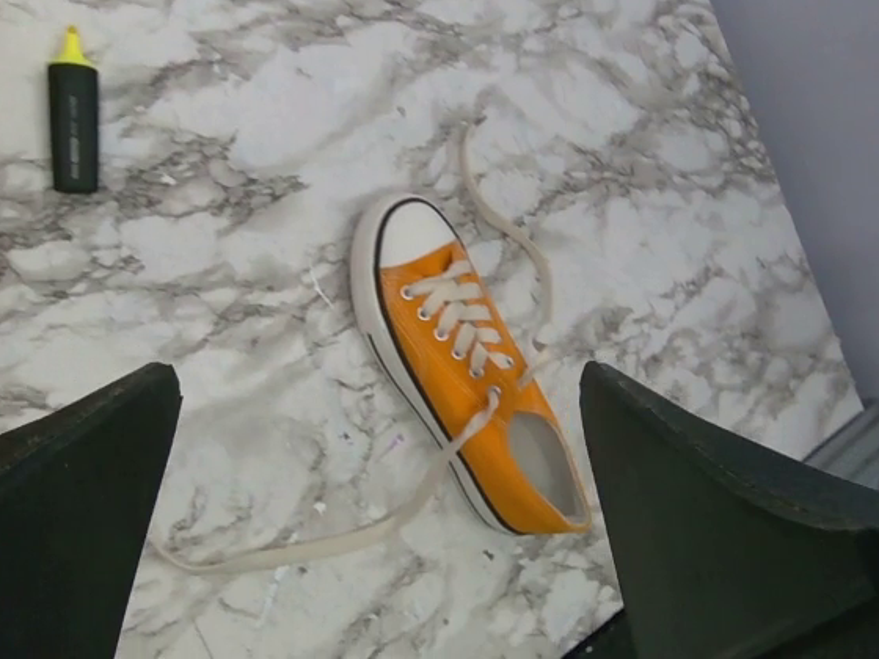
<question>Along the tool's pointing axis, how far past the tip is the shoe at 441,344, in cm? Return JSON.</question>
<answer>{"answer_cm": 17.6}</answer>
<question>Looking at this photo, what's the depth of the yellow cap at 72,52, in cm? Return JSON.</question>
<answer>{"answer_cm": 39.1}</answer>
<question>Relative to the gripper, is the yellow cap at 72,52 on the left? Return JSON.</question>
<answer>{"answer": true}</answer>
